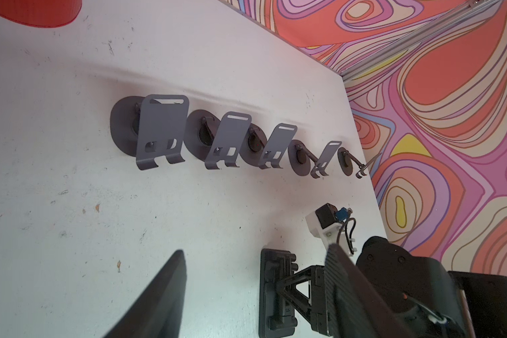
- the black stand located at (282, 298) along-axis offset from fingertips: 14.3 centimetres
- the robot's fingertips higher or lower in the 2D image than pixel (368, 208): lower
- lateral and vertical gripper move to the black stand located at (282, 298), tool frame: right by 5.2 centimetres and down by 28.3 centimetres
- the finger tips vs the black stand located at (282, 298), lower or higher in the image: higher
